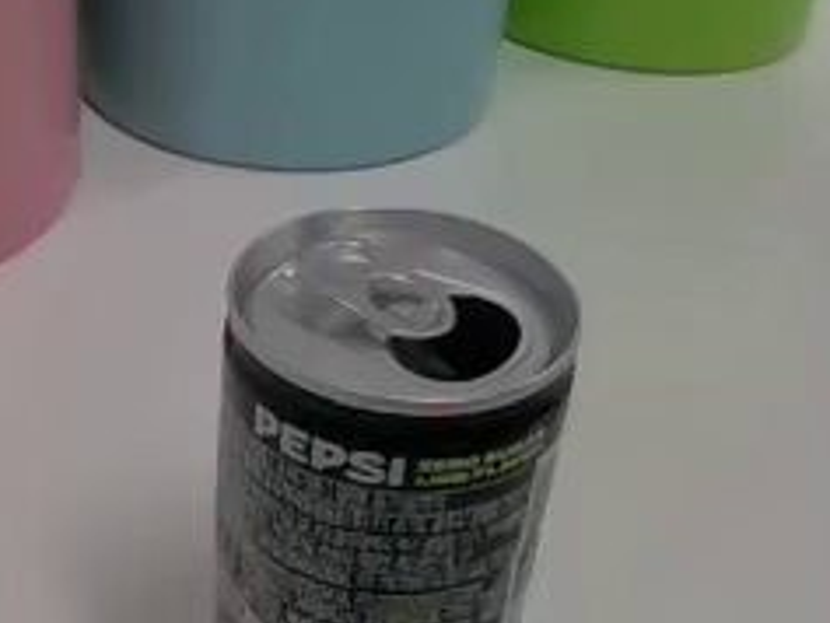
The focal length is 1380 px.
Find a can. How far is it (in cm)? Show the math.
Position in the image: (383, 575)
Edges: (216, 520), (537, 545)
Apparent size = √((537 - 216)² + (545 - 520)²) = 322 px
Actual size ≈ 5.0 cm
Distance from the camera = focal length · actual size / apparent size = 1380 · 5.0 / 322 = 21.4 cm
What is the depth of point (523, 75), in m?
0.509
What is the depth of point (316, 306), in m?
0.202
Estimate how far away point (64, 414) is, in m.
0.340
